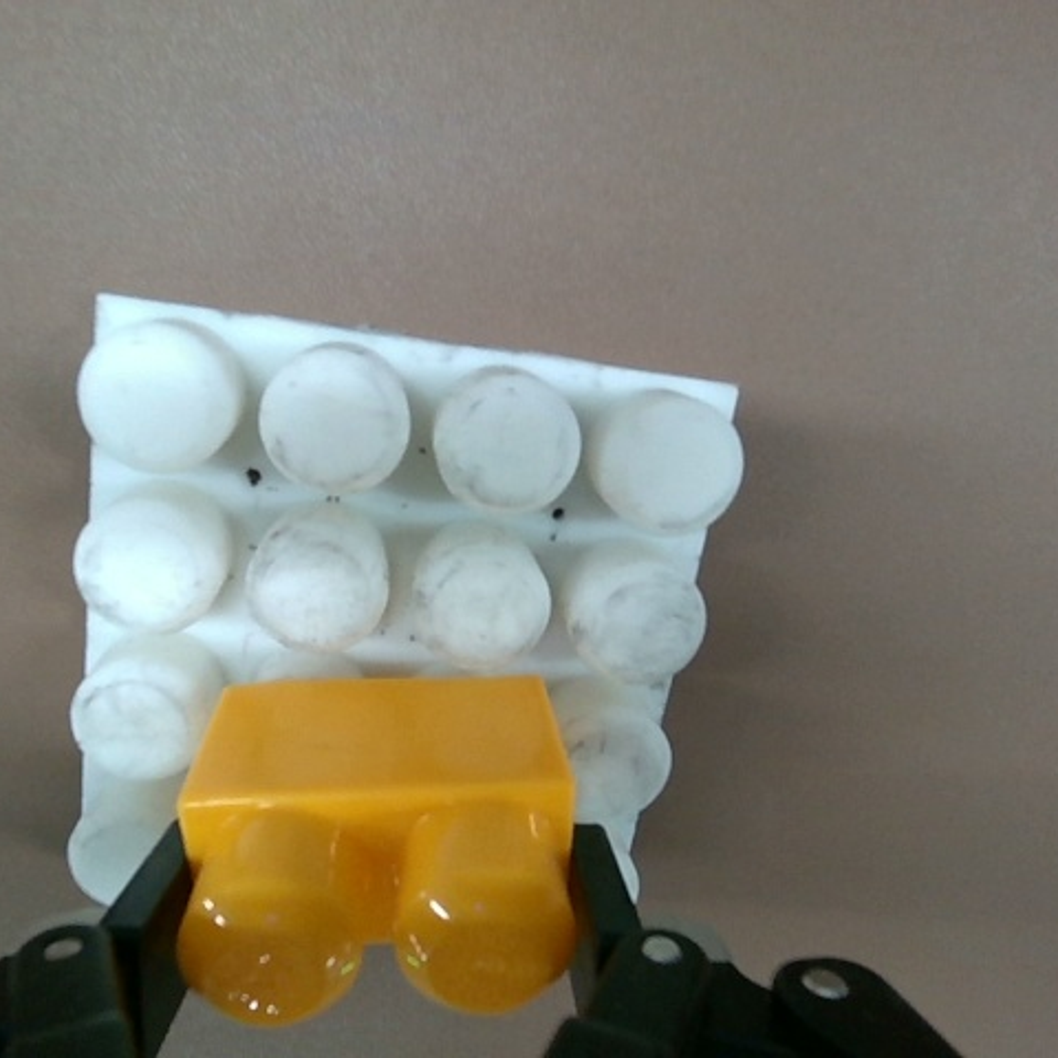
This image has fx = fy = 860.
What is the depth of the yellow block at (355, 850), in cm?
13.5
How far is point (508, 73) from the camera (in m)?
0.160
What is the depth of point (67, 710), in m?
0.190
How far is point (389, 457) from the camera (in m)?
0.156
